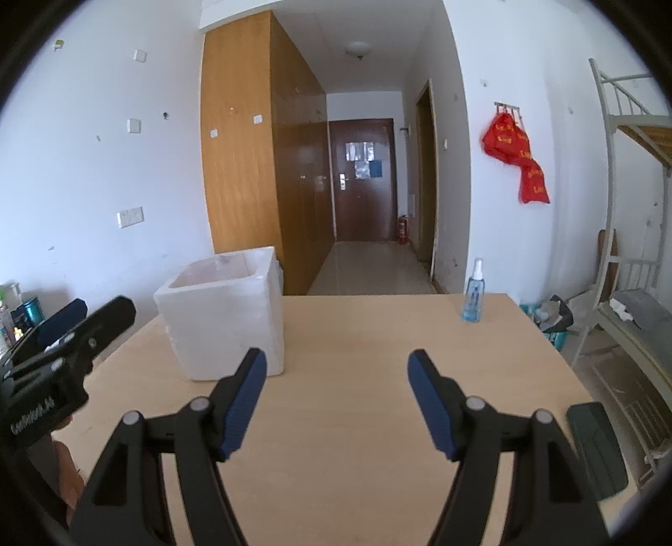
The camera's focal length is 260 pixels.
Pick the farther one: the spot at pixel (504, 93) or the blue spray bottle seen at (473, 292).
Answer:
The spot at pixel (504, 93).
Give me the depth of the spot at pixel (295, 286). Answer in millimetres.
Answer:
Around 2088 millimetres.
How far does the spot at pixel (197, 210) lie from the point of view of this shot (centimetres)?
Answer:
Around 160.1 centimetres.
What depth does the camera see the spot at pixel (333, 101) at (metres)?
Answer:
Around 3.360 metres.
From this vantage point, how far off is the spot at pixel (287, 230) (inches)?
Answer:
Around 74.2 inches.
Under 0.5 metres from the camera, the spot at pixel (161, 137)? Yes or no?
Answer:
No.
